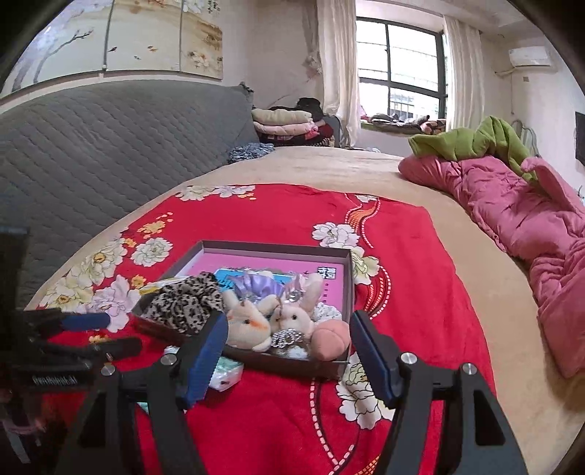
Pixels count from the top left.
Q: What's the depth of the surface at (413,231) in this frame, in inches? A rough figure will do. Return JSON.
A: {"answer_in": 19}
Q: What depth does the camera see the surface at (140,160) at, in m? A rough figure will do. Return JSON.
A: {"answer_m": 0.70}
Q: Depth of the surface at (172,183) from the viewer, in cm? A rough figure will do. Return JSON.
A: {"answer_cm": 89}
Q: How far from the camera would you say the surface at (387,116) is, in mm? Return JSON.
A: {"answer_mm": 2368}
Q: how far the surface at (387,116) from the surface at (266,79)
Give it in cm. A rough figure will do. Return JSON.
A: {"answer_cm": 162}
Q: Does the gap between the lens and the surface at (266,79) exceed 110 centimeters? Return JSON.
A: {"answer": true}
